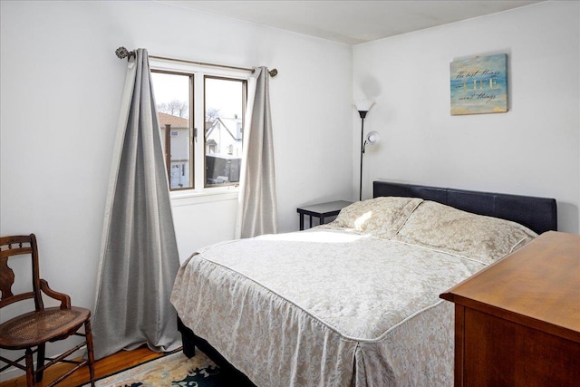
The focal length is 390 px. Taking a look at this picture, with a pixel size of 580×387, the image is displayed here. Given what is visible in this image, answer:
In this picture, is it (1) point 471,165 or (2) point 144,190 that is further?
(1) point 471,165

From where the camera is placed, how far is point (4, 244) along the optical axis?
2389 millimetres

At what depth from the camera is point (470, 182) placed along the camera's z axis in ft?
11.4

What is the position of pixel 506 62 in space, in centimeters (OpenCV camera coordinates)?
(172, -105, 315)

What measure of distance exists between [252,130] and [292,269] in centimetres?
162

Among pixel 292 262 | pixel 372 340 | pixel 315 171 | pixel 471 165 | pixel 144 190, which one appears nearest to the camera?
pixel 372 340

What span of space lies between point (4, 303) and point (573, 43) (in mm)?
4138

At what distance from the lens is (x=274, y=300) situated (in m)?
1.96

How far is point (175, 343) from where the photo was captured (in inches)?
117

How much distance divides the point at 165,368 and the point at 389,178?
2.73 m

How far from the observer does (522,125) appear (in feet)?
10.3

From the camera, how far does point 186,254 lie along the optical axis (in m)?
3.31

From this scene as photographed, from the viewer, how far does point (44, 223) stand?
2621 mm

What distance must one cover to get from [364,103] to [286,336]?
9.05 feet

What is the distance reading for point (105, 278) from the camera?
2.78 meters

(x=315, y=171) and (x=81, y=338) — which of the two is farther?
(x=315, y=171)

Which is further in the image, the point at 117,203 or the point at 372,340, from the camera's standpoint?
the point at 117,203

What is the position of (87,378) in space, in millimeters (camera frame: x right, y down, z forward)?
(-1307, 1193, 2549)

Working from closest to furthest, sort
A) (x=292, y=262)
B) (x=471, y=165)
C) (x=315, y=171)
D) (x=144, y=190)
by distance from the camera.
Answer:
(x=292, y=262)
(x=144, y=190)
(x=471, y=165)
(x=315, y=171)

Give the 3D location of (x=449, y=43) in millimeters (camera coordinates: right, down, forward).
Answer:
(1420, -1343, 3525)

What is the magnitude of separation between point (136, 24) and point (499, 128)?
2954 millimetres

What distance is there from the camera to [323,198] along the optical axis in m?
4.27

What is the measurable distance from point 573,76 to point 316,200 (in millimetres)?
2409
